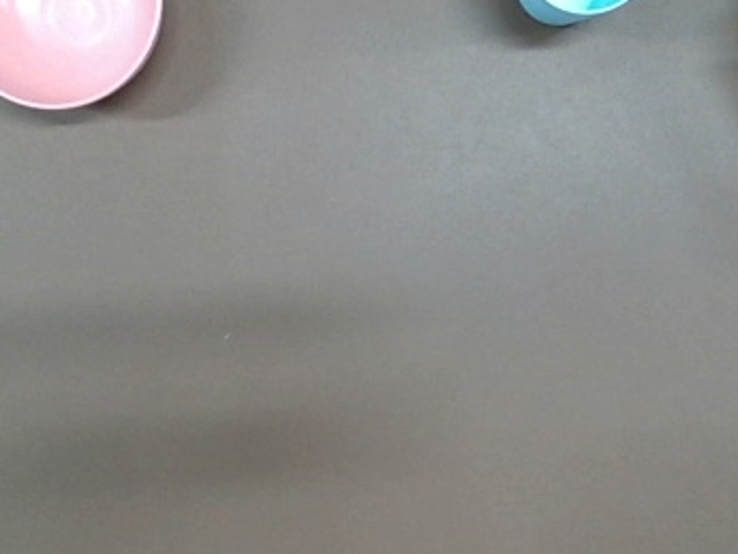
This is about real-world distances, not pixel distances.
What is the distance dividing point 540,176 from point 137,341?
29.4 centimetres

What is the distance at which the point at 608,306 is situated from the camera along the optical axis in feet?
1.834

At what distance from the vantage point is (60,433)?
57.5 centimetres

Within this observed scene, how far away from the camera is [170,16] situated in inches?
21.60

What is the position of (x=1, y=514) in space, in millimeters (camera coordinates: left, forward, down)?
(261, 582, 169)

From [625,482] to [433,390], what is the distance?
0.150m

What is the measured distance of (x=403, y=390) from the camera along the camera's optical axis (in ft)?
1.860

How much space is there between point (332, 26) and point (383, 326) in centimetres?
20.1

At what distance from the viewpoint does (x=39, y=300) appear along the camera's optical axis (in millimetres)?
567

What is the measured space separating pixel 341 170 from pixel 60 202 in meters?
0.190

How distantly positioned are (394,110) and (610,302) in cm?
19.5

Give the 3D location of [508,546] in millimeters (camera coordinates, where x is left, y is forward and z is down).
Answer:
(-98, 576, 190)

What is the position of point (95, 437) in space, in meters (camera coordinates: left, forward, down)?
(0.191, 0.575, 0.112)

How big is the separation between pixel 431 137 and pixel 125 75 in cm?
19.7

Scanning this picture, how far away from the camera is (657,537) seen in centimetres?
57.3

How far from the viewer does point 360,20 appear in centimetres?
54.6

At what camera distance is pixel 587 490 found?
0.571m

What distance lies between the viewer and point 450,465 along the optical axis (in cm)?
57.1
